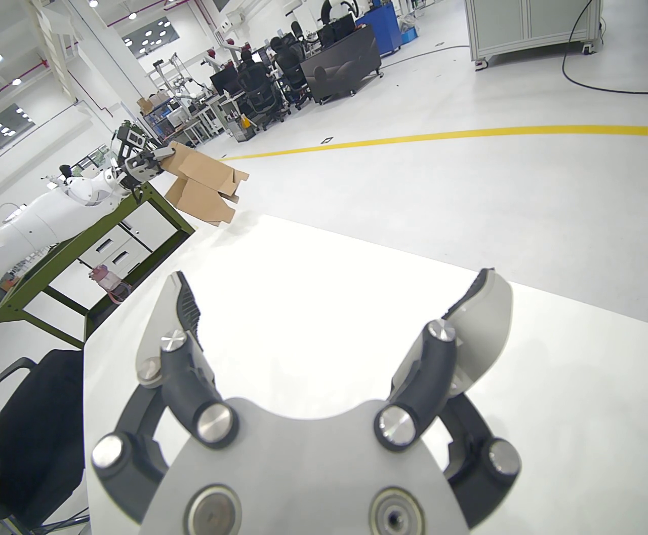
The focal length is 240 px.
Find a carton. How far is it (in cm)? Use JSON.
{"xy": [203, 184], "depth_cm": 58.3}
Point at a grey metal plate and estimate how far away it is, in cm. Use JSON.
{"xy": [297, 476], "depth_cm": 4.9}
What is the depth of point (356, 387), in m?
0.269
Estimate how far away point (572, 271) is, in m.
0.774
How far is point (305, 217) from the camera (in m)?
1.820
